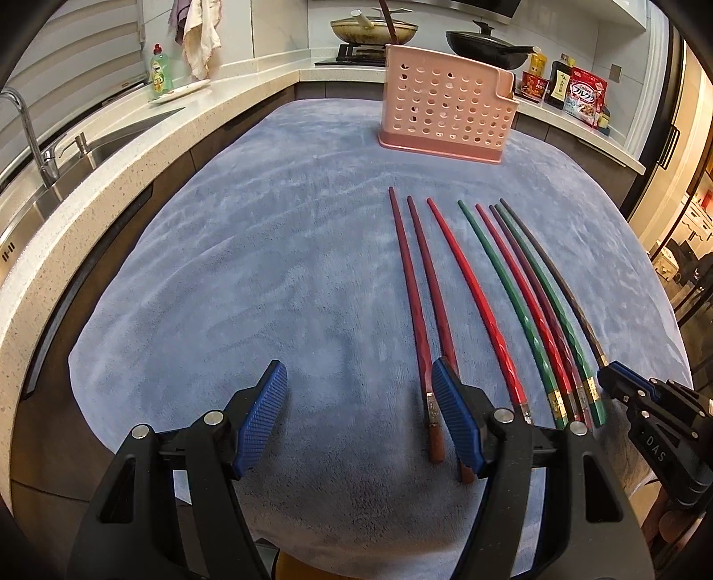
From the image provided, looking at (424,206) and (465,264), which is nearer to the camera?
(465,264)

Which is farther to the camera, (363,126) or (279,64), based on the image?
(279,64)

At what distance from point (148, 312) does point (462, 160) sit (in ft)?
1.306

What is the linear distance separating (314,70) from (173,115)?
45.4 cm

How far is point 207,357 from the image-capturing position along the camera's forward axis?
0.149 meters

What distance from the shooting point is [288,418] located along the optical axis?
0.434 ft

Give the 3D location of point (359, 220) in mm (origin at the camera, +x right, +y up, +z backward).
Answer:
(2, 59, -229)

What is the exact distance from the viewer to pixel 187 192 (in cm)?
25.7

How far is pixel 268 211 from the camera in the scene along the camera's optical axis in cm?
23.2

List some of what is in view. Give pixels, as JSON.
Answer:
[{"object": "dish soap bottle", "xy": [161, 72]}]

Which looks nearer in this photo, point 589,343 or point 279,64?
point 589,343

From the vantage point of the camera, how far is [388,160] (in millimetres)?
305

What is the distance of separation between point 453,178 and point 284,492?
1.092ft

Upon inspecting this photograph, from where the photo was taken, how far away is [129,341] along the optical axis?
0.146m

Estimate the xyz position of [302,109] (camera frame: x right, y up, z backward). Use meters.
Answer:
(-0.108, 0.353, -0.447)

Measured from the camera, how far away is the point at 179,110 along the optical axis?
1.163ft

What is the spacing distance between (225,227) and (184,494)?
0.208m

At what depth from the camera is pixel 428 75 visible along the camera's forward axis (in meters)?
0.243
